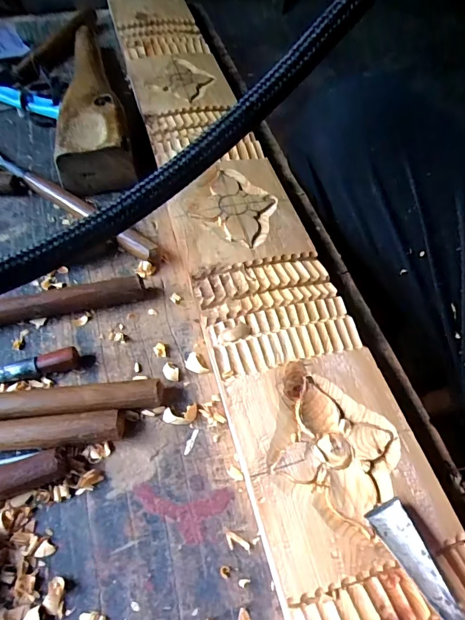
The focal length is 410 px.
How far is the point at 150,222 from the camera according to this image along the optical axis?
0.360 m

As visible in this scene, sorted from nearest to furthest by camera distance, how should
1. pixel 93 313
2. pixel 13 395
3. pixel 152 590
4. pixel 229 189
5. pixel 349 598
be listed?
pixel 349 598
pixel 152 590
pixel 13 395
pixel 93 313
pixel 229 189

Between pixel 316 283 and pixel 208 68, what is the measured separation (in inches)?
12.18

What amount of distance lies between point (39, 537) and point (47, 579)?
21 millimetres

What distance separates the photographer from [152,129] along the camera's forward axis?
39.3 centimetres

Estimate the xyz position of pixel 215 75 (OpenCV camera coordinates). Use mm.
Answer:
(-19, -259, 452)

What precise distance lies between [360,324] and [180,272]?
14.5 cm

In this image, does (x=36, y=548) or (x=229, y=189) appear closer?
(x=36, y=548)

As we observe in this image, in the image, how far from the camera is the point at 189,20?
0.528 metres

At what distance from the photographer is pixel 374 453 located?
0.229m

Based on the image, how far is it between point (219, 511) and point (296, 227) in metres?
0.214

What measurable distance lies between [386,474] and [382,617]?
64 millimetres

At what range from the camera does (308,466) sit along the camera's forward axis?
0.222 metres

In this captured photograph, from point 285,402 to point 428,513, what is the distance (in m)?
0.092

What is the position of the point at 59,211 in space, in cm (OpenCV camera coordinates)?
(-15.3, -8.7, 36.2)

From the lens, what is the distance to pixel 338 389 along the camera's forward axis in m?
0.250

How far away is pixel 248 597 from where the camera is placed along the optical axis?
0.701 feet

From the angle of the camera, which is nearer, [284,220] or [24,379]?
[24,379]

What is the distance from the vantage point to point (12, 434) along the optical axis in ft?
0.794

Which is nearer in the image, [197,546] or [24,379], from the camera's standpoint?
[197,546]

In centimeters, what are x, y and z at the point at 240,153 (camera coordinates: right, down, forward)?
(0.7, -14.5, 37.8)

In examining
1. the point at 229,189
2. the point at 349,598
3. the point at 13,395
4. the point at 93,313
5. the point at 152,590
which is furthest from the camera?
the point at 229,189

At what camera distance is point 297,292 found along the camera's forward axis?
289 mm
